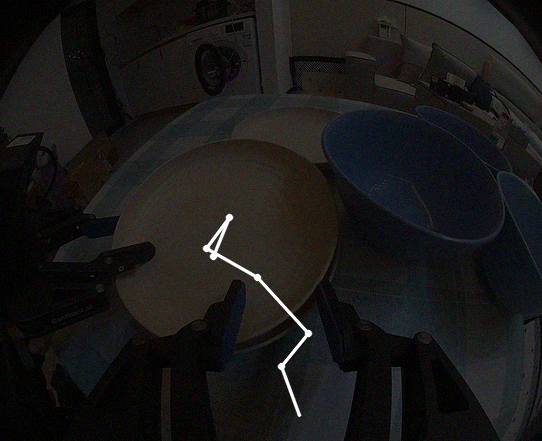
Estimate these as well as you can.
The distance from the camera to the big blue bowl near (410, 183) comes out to 19.1 centimeters.
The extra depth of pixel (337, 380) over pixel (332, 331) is 3.6 centimeters.
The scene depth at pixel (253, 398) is 11.2 centimeters.
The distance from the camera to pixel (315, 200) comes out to 16.8 centimeters.
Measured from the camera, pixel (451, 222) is 14.8 centimeters away.
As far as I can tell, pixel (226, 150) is 20.9 centimeters from the camera.
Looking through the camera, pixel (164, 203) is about 19.1 centimeters away.
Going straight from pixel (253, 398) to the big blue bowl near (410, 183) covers 24.8 centimeters.
